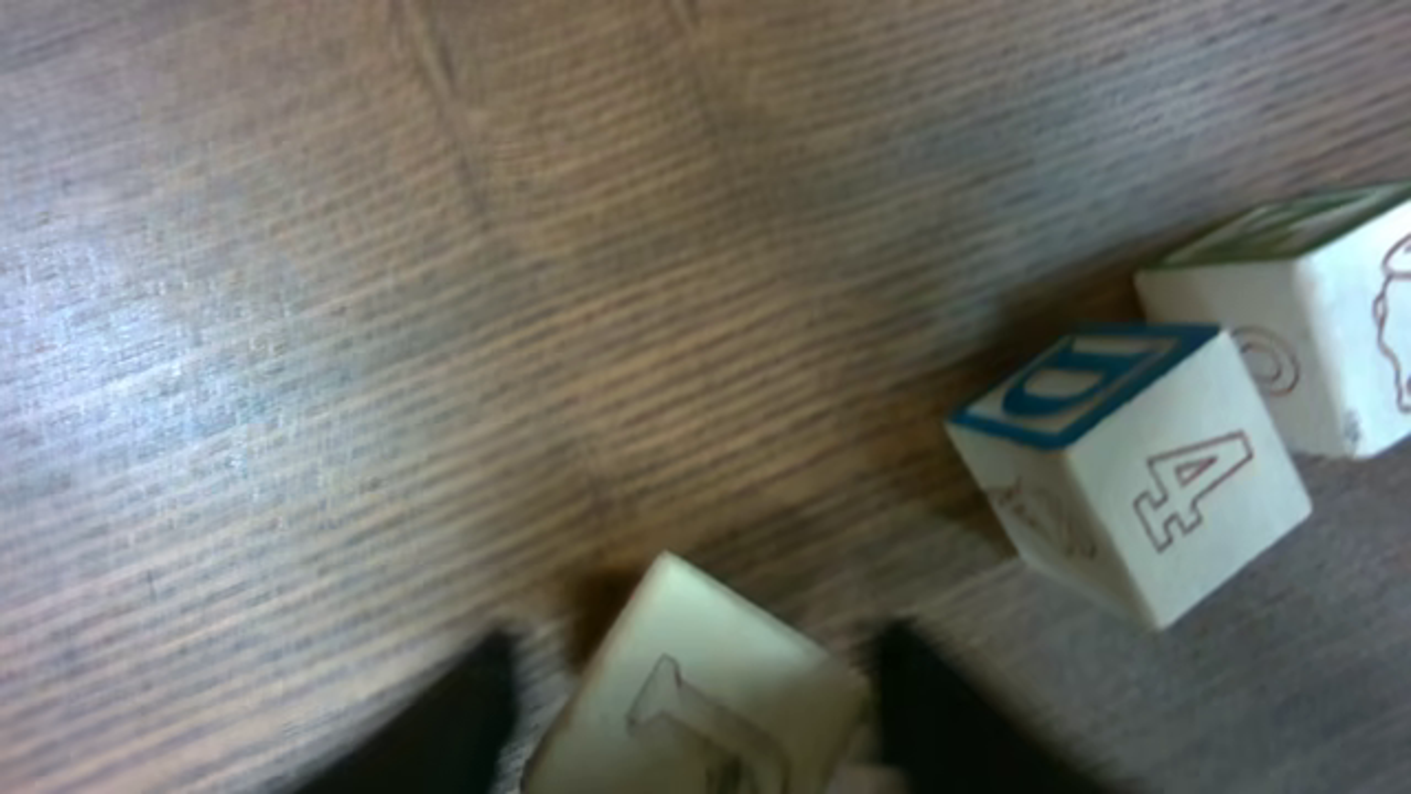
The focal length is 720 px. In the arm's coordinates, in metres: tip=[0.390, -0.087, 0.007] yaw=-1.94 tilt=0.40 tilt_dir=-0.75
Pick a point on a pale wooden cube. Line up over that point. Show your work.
Pale wooden cube: at (717, 706)
Going straight down, the gripper lands at: (698, 652)
Offset right in the image ≈ 0.001 m
Offset up in the image ≈ -0.003 m
Image right, in the arm's axes = (cos(yaw), sin(yaw)) = (cos(-1.94), sin(-1.94)) = (-0.361, -0.933)
Image up, in the arm's axes = (-sin(yaw), cos(yaw)) = (0.933, -0.361)
Move = offset right × image right + offset up × image up = 0.001 × (-0.361, -0.933) + (-0.003) × (0.933, -0.361) = (-0.003, 0.000) m
New position = tip + move = (0.390, -0.087) + (-0.003, 0.000) = (0.387, -0.087) m
Distance to move = √((-0.003)² + 0.000²) = 0.003 m
Lined up to begin with (within 0.02 m)? 0.003 < 0.02, so yes
